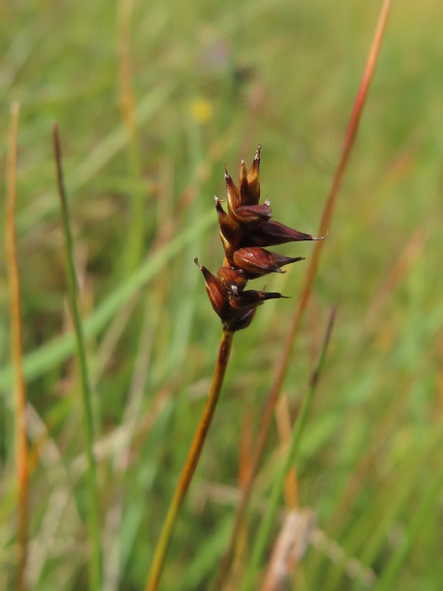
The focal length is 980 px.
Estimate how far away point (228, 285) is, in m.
0.067
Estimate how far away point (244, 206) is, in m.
0.066
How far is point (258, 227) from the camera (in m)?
0.066
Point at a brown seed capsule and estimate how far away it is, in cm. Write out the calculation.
Position in the image: (246, 248)
Endpoints: (236, 329), (260, 146)
Apparent size = sqrt((260 - 236)**2 + (329 - 146)**2) = 185 px
Physical size ~ 1.2 cm
Distance = focal length * physical size / apparent size = 980 * 1.2 / 185 = 6.4 cm
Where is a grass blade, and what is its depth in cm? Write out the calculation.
Position in the image: (85, 381)
Endpoints: (57, 129), (100, 586)
Apparent size = sqrt((100 - 57)**2 + (586 - 129)**2) = 459 px
Physical size ~ 4.3 cm
Distance = focal length * physical size / apparent size = 980 * 4.3 / 459 = 9.2 cm
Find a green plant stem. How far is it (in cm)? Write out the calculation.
Position in the image: (286, 465)
Endpoints: (245, 589), (334, 307)
Apparent size = sqrt((334 - 245)**2 + (589 - 307)**2) = 296 px
Physical size ~ 2.7 cm
Distance = focal length * physical size / apparent size = 980 * 2.7 / 296 = 8.9 cm
